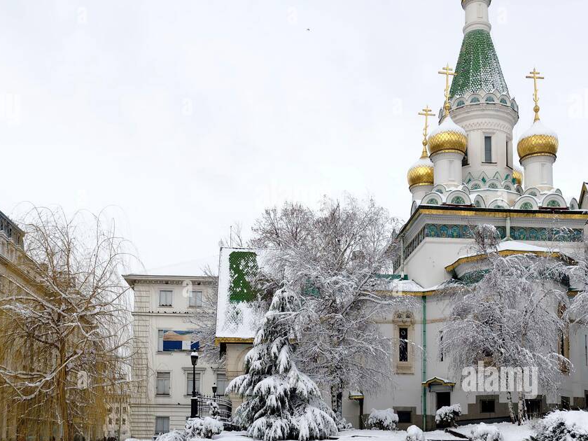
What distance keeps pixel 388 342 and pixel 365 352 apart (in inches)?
76.6

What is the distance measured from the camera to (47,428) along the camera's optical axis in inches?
826

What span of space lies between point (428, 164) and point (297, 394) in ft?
77.6

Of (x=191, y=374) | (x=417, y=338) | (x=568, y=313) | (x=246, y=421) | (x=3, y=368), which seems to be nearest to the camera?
(x=3, y=368)

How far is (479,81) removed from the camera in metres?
44.9

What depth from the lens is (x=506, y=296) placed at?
101 ft

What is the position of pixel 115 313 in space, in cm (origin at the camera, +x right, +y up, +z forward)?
(-428, -222, 1928)

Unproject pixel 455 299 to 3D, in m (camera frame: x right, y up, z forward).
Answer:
(6.96, -3.40, 34.75)

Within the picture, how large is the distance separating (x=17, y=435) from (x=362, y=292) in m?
17.2

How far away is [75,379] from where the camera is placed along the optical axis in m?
19.2

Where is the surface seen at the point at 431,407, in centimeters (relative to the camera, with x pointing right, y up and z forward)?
(638, -865, 3727)

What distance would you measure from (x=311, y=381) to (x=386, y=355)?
8093 millimetres

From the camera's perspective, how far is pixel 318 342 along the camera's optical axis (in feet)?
104

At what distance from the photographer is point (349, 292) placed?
33341mm

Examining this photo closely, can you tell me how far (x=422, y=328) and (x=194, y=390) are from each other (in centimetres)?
1516

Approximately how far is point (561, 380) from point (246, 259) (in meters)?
15.1

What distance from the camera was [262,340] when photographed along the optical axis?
2728 centimetres

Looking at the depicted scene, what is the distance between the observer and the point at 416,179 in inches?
1853

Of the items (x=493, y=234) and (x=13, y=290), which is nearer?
(x=13, y=290)

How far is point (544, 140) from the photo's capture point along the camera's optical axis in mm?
42319

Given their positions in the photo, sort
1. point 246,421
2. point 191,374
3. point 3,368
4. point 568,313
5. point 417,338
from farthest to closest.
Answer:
point 191,374
point 417,338
point 568,313
point 246,421
point 3,368

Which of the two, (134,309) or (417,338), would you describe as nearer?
(417,338)

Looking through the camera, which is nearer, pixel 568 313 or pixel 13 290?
pixel 13 290
